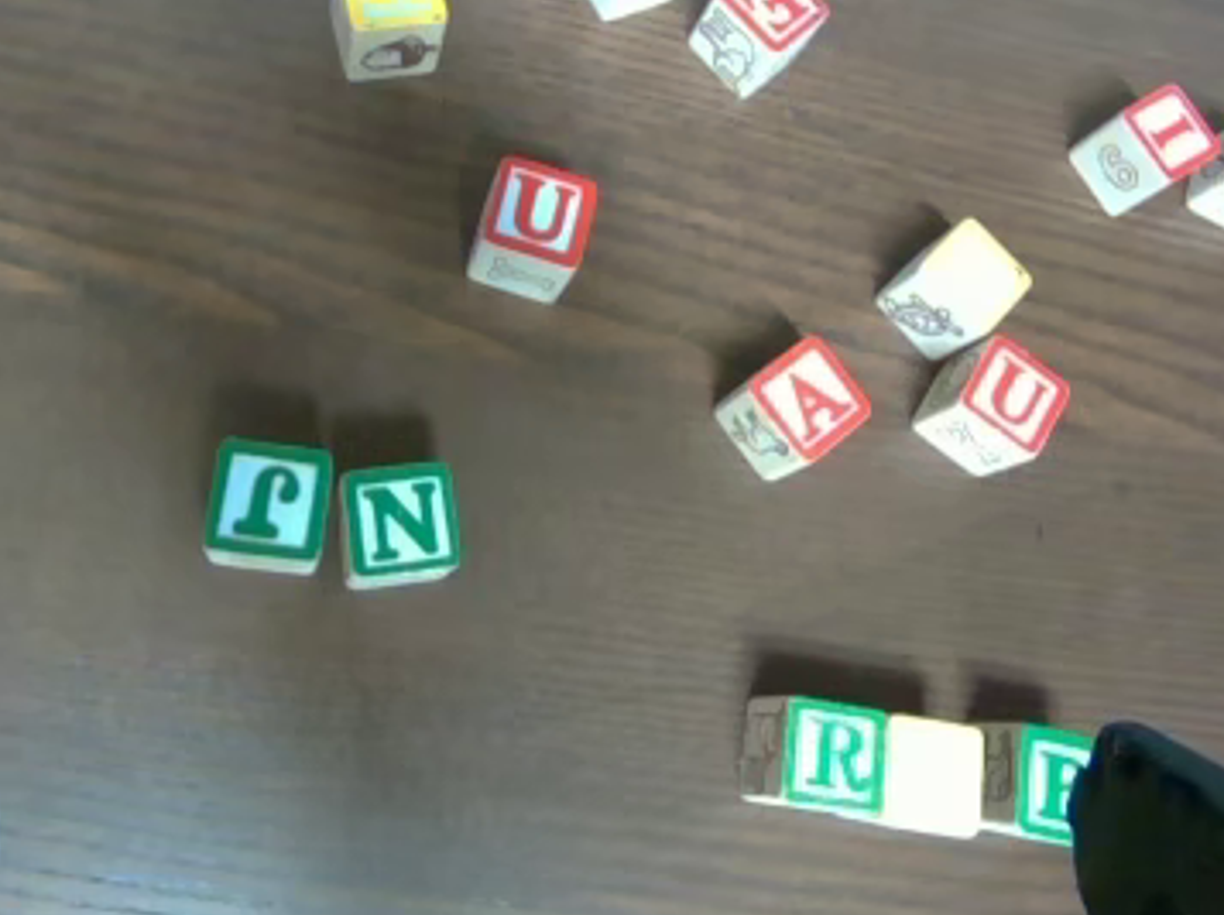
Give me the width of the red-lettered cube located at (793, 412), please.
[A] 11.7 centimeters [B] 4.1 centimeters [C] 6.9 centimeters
B
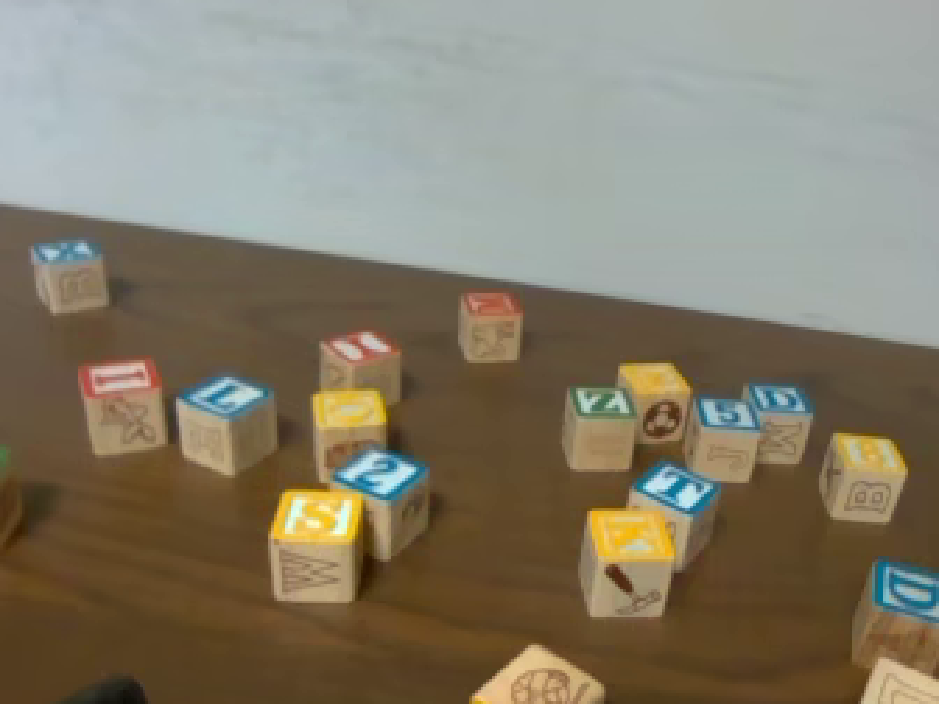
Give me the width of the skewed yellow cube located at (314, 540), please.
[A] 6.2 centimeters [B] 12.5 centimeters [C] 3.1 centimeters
C
